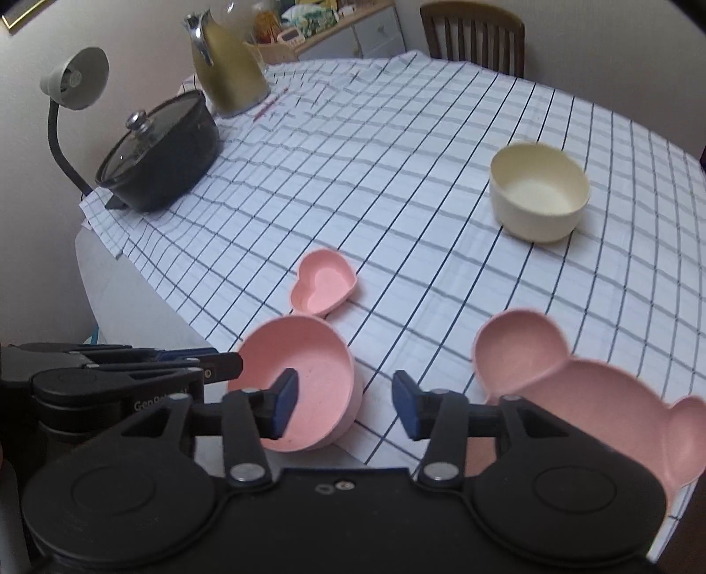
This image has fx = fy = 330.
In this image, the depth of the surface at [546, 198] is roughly 32.1 centimeters.
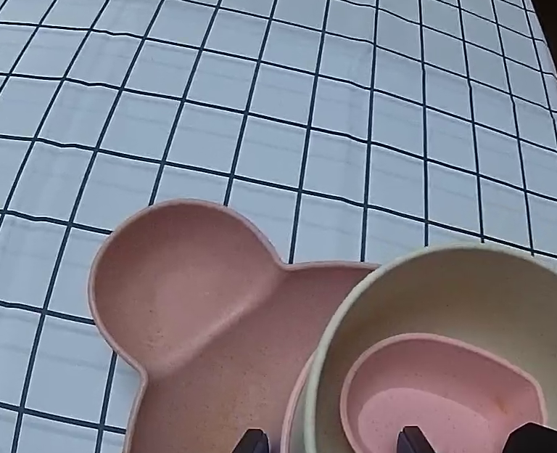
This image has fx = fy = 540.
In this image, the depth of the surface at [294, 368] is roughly 22.1 centimeters.
